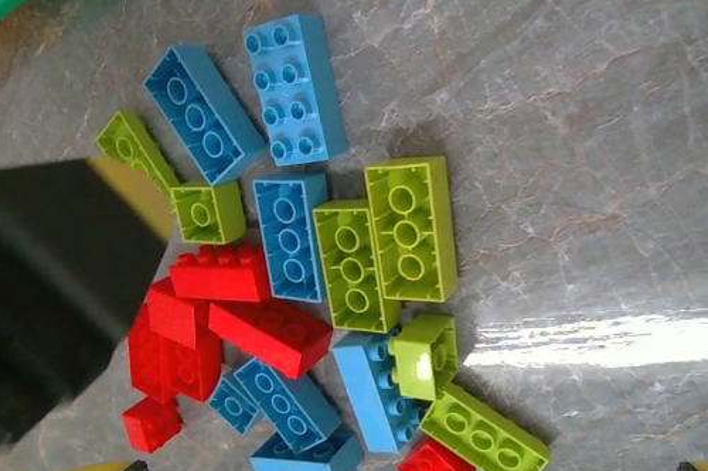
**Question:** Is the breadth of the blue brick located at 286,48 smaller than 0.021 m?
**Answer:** no

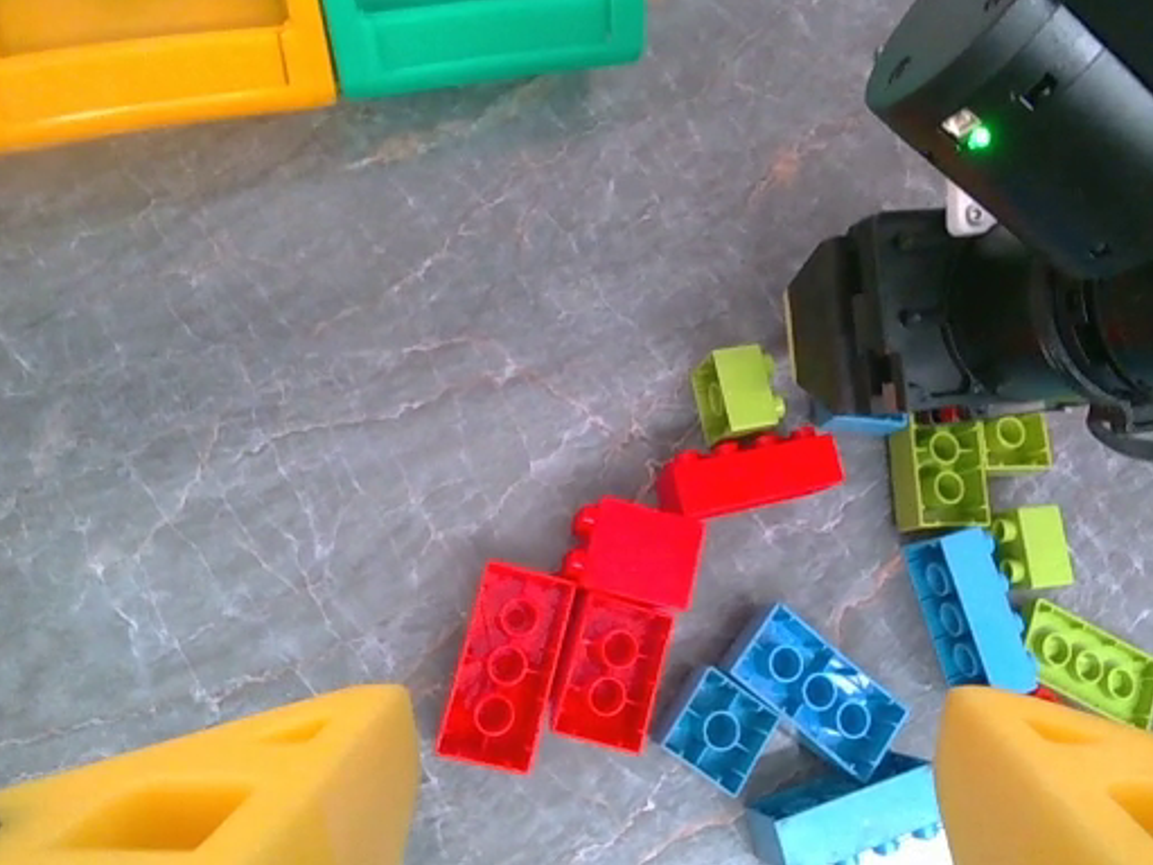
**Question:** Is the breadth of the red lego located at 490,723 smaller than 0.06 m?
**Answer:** yes

